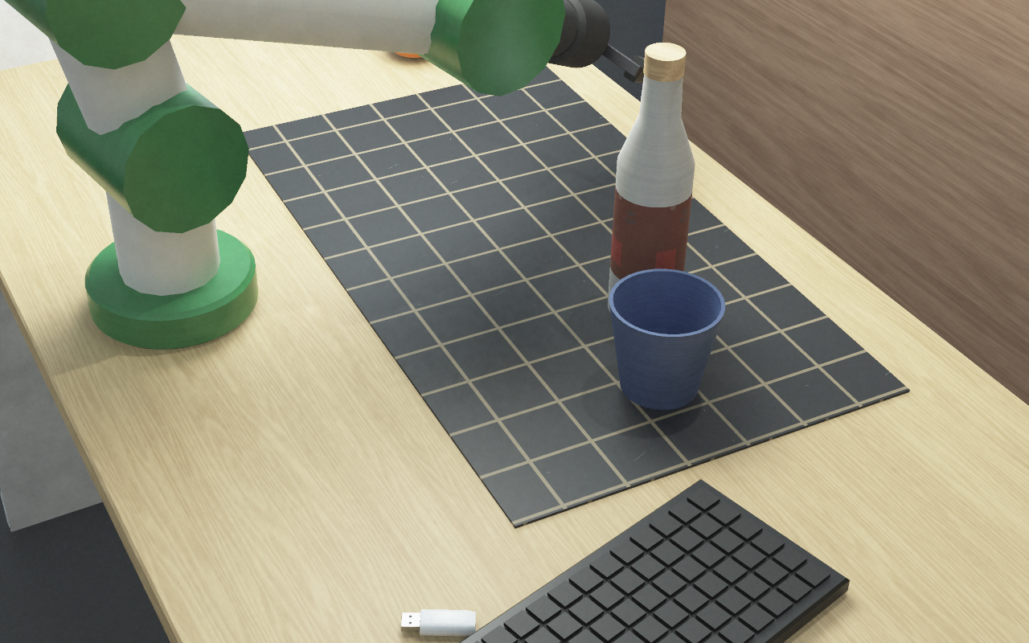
- the bottle at pixel (653,174) depth value: 113.0cm
- measured depth of the USB stick at pixel (440,622): 94.7cm
- camera-to-cup at pixel (662,357) distance: 108.9cm
- the spot at pixel (47,564) ↔ the USB stick at pixel (440,622) distance: 104.5cm
- depth to the spot at pixel (466,245): 130.5cm
- real distance the cup at pixel (662,357) to the bottle at pixel (653,174): 14.3cm
- the spot at pixel (328,105) depth: 150.8cm
- measured depth of the spot at pixel (686,303): 114.6cm
